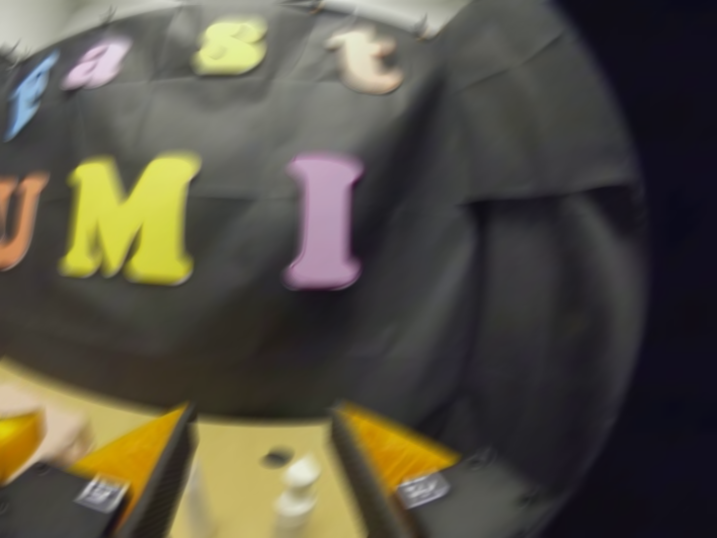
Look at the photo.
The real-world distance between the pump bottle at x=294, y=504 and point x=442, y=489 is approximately 13.7 inches.
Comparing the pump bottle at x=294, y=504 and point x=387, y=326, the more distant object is point x=387, y=326.
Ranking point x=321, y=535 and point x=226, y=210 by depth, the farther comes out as point x=226, y=210.
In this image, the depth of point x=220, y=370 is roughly 28.0 inches.
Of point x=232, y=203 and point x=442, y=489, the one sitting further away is point x=232, y=203.
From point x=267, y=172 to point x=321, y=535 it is 32.7 inches.
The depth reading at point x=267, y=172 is 28.5 inches.
